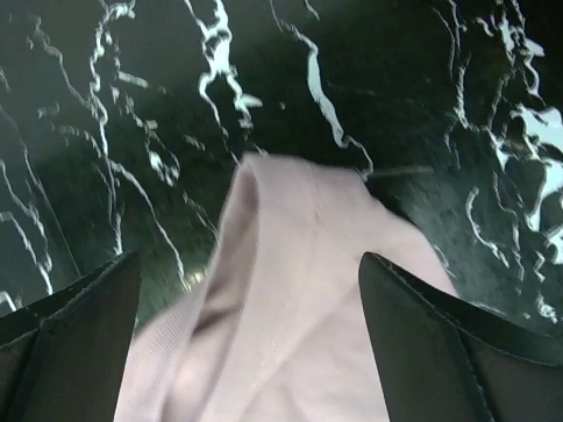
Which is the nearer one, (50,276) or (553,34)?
(553,34)

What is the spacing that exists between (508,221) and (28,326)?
8.29 inches

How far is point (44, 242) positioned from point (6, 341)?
19.4 cm

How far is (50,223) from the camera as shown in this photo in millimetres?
249

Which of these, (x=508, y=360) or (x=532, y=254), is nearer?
(x=508, y=360)

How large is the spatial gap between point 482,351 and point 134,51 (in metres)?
0.22

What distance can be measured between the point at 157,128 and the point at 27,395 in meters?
0.18

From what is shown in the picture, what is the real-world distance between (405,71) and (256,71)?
0.07 metres

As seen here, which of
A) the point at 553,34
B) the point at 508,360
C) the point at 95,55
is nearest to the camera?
the point at 508,360

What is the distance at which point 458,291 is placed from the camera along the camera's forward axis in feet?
0.75

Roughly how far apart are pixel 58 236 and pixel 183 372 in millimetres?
103

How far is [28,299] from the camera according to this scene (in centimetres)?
25.5

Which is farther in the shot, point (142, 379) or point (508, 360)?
point (142, 379)

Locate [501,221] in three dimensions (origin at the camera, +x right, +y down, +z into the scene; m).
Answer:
(0.105, 0.005, 0.224)

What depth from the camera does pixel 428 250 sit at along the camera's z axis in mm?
223

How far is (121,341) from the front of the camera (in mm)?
126

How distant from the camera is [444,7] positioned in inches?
8.51

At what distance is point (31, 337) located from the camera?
7.9cm

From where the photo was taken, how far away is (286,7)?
0.22 m

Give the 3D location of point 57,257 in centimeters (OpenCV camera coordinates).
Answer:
(-12.7, 2.6, 25.0)

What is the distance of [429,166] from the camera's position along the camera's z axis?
0.23 metres

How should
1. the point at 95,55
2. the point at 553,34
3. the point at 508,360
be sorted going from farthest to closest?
the point at 95,55 → the point at 553,34 → the point at 508,360

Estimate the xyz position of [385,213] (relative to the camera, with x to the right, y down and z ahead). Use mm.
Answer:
(51, 1, 227)
